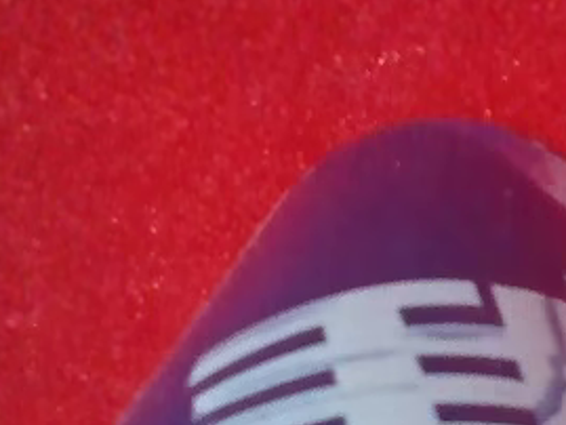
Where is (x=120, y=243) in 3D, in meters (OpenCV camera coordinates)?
(-0.027, 0.005, 0.219)

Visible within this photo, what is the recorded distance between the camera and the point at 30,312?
0.225m

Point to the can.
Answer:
(428,415)

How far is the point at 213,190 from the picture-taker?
0.701ft

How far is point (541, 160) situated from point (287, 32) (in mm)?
46

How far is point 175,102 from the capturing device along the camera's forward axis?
0.210 m

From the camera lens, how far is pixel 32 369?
228mm

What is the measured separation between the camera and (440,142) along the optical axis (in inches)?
7.33

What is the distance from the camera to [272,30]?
8.06 inches

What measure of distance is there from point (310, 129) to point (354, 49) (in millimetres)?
15

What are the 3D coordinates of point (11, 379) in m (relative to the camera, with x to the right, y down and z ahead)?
(-0.047, 0.029, 0.229)

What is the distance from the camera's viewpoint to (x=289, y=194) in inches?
7.75

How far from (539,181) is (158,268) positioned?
0.074m

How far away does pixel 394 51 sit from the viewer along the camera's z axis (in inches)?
7.97
